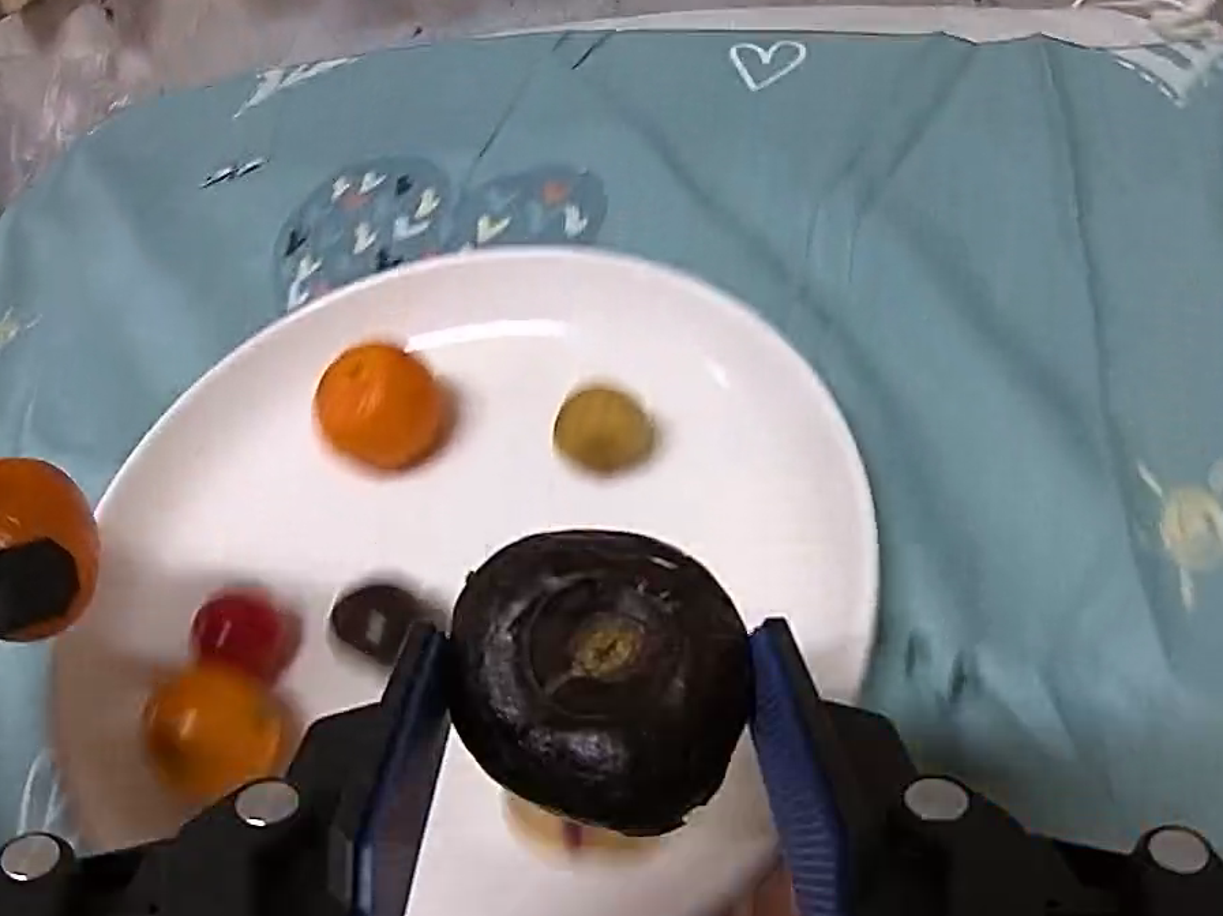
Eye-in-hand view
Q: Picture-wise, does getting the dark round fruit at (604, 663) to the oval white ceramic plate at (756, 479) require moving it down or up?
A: up
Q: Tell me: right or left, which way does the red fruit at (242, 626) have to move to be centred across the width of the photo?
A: right
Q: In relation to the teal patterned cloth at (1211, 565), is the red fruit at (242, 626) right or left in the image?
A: left
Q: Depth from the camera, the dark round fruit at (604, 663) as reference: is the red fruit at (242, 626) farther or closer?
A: farther
